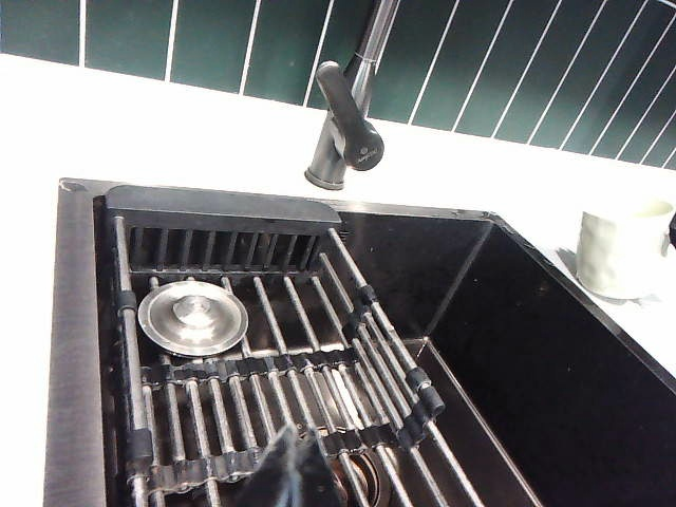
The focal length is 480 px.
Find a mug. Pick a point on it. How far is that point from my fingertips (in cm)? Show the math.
Where the fingertips would meet: at (300, 447), depth: about 9.5 cm
Mug: at (623, 245), depth: about 51.5 cm
Forward = object depth - fingertip depth = 51.5 - 9.5 = 42.0 cm
Right of the fingertips: about 30.5 cm
Down from the fingertips: about -4.8 cm
Total distance = sqrt(forward^2 + right^2 + down^2) = sqrt(42.0^2 + 30.5^2 + (-4.8)^2) = 52.1 cm
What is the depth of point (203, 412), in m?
0.349
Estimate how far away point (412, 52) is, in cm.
58.5
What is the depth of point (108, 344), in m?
0.311
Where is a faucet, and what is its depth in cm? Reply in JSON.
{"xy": [351, 143], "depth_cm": 45.4}
